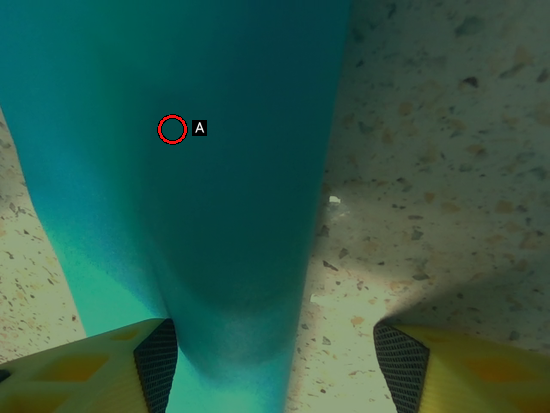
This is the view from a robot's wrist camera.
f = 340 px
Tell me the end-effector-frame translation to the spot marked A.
Left by 2.3 cm, up by 5.6 cm, forward by 0.3 cm.
